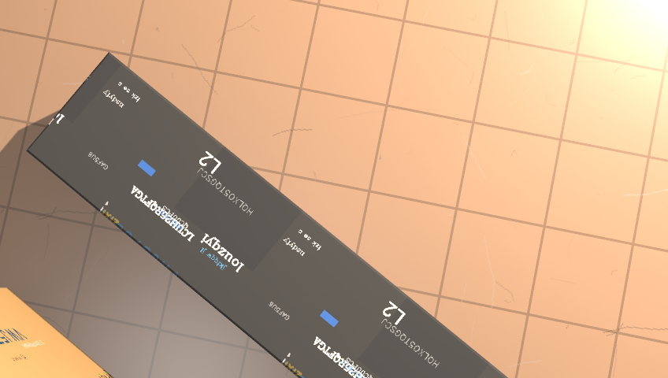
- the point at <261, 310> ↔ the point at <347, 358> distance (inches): 1.3
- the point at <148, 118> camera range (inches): 13.6
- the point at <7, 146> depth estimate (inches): 15.1
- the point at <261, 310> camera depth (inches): 13.3
